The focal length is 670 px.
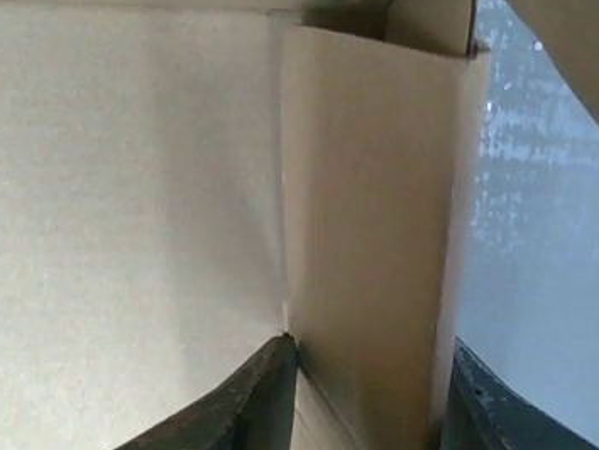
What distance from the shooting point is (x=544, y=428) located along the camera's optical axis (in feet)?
0.290

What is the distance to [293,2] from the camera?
0.129 metres

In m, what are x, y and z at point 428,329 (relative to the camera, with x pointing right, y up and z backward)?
(0.020, -0.016, -0.101)

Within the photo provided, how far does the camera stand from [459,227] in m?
0.095

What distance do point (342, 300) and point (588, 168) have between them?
7.1 centimetres

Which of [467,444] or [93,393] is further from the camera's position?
[93,393]

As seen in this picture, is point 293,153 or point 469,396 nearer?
point 469,396

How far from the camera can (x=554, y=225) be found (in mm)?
157

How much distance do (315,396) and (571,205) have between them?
0.076 meters

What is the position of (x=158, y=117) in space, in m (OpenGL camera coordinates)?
(-0.028, 0.022, -0.142)

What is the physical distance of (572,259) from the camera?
6.31 inches

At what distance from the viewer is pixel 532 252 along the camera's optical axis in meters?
0.159

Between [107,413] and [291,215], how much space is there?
6.8 cm

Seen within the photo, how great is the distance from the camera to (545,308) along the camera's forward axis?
16.5 centimetres

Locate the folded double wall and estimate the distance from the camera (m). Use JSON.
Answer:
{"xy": [366, 219], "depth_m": 0.115}

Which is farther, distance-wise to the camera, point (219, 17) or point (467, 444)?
point (219, 17)

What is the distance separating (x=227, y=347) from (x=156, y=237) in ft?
0.104

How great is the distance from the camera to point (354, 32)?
13.4 centimetres
